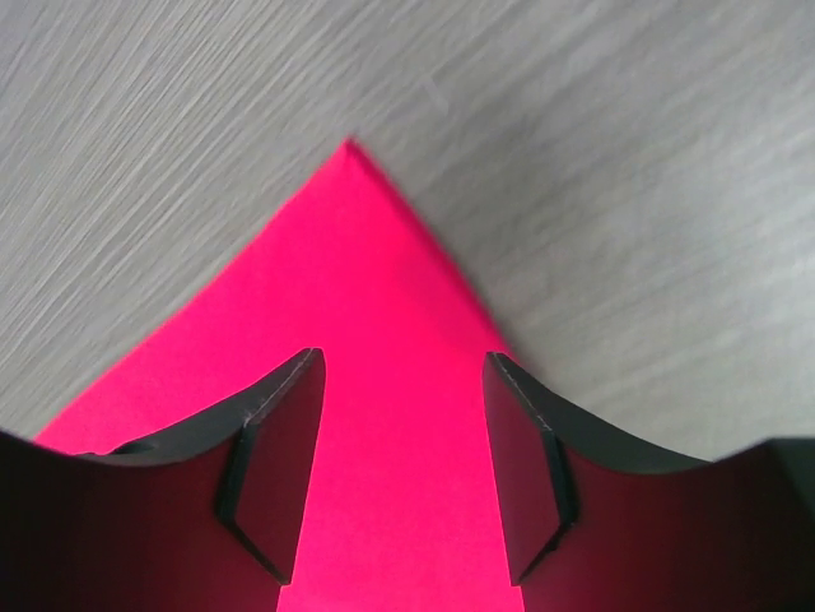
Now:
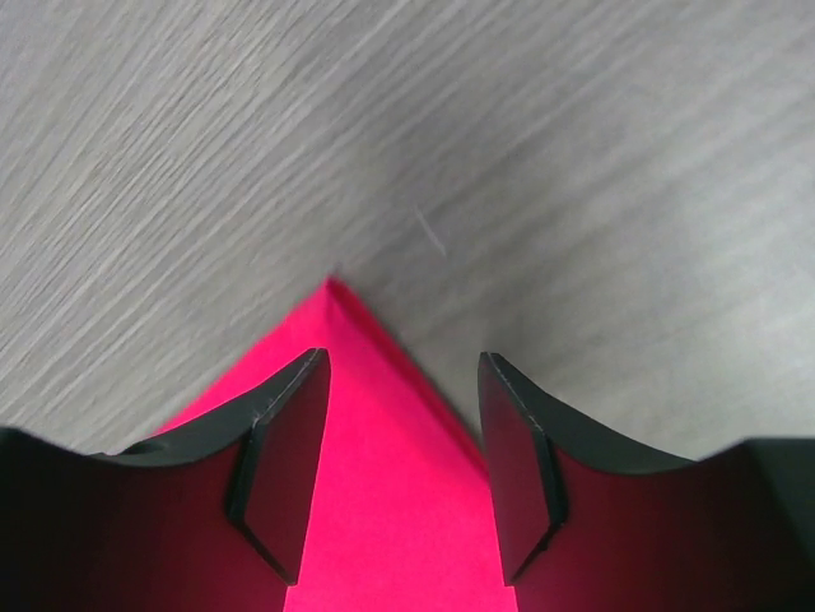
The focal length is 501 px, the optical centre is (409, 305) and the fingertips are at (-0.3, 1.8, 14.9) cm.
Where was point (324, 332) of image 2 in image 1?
[344, 190]
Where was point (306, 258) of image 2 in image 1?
[329, 123]
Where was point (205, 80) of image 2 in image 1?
out of view
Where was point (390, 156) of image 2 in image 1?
[402, 25]
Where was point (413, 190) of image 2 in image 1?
[420, 55]
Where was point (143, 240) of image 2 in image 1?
[189, 119]
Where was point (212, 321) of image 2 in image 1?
[246, 190]
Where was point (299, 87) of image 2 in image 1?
out of view
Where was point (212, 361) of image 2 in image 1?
[243, 227]
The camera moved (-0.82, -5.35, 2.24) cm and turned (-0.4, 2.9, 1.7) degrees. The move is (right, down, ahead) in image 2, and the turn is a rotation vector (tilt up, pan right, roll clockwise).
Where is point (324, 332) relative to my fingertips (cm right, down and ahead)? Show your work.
Same point in image 1: (344, 190)
Lens distortion: small
Corrected for the turn = (344, 190) rotated by (0.4, -2.9, -1.7) degrees = (314, 188)
Disparity in y = 188 - 332 = -144 px
Pixels from centre = 188 - 305 = -117 px
Depth = (focal length * move down - pixels from centre * move ahead) / disparity = (501 * (-5.35) - (-117) * 2.24) / (-144) = (-2680.35 - (-262.08)) / (-144) = -2418.27 / (-144) = 16.8 cm
Right of the camera = (x - centre x) * depth / focal length = (324 - 409) * 16.8 / 501 = -2.9 cm
Down from the camera = (y - centre y) * depth / focal length = (332 - 305) * 16.8 / 501 = 0.9 cm
Offset = (right, down, depth) - fingertips = (-2.9, 0.9, 16.8) - (-0.3, 1.8, 14.9) = (-2.6, -0.9, 1.9) cm
Would closing now pinch that exact spot? no
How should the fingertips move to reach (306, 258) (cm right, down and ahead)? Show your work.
Same point in image 1: (329, 123)
Lens distortion: small
Corrected for the turn = (329, 123) rotated by (0.4, -2.9, -1.7) degrees = (297, 120)
Disparity in y = 120 - 258 = -138 px
Pixels from centre = 120 - 305 = -185 px
Depth = (focal length * move down - pixels from centre * move ahead) / disparity = (501 * (-5.35) - (-185) * 2.24) / (-138) = (-2680.35 - (-414.4)) / (-138) = -2265.95 / (-138) = 16.4 cm
Right of the camera = (x - centre x) * depth / focal length = (306 - 409) * 16.4 / 501 = -3.4 cm
Down from the camera = (y - centre y) * depth / focal length = (258 - 305) * 16.4 / 501 = -1.5 cm
Offset = (right, down, depth) - fingertips = (-3.4, -1.5, 16.4) - (-0.3, 1.8, 14.9) = (-3.1, -3.3, 1.5) cm
Would closing now pinch that exact spot? no
